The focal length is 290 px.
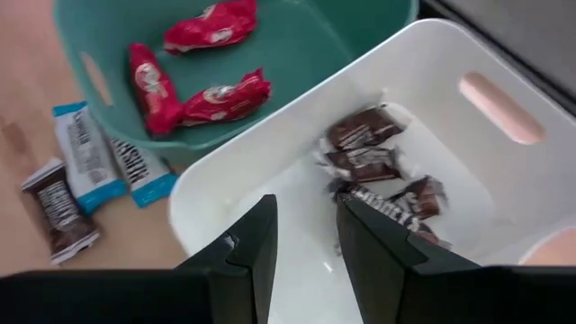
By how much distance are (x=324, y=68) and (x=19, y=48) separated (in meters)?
0.271

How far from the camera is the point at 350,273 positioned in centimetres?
9.5

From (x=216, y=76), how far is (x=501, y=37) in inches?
10.07

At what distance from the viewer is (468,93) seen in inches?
7.52

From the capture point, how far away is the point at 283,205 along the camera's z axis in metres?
0.212

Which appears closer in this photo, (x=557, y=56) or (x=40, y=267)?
(x=40, y=267)

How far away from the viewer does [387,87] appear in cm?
22.4

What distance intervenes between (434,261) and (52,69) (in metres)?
0.318

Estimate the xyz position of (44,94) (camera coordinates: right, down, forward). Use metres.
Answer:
(-0.203, -0.055, 0.244)

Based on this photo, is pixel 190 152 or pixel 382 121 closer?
pixel 190 152

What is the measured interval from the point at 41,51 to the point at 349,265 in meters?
0.317

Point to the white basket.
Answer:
(269,188)

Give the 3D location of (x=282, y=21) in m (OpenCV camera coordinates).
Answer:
(-0.004, -0.129, 0.271)

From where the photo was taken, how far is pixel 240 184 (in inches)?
7.57

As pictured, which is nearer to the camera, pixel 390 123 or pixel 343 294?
pixel 343 294

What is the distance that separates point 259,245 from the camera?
0.068 metres

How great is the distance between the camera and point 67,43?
16.4cm

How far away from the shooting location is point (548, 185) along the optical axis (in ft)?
0.546
